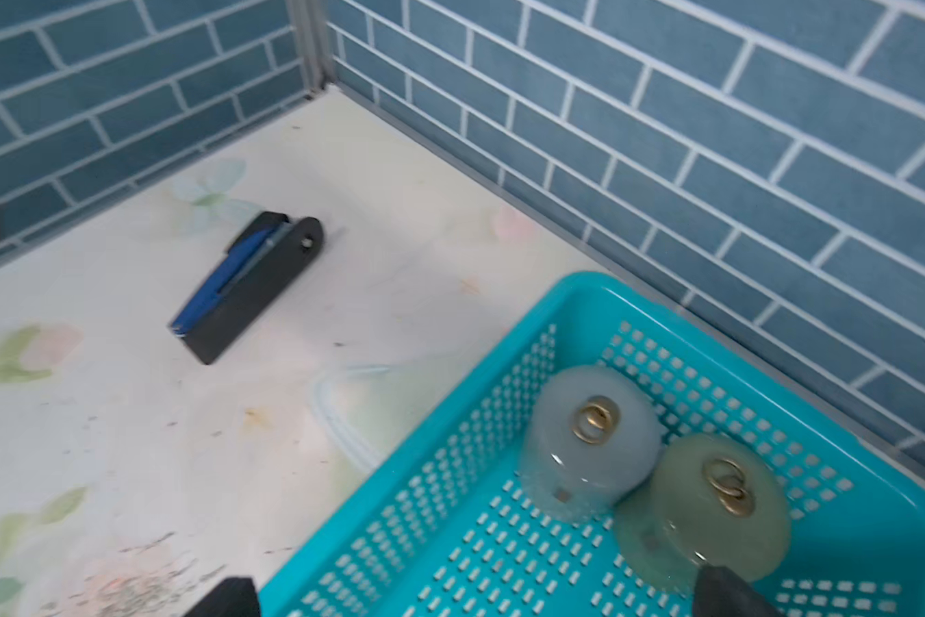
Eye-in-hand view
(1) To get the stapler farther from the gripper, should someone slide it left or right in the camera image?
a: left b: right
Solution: a
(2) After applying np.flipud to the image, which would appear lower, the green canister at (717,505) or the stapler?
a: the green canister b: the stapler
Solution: b
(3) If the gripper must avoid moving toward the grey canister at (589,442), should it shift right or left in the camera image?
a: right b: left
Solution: b
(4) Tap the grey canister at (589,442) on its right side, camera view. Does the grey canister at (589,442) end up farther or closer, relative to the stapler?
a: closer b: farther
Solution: a
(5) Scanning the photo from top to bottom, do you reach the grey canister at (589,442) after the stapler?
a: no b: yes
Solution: b
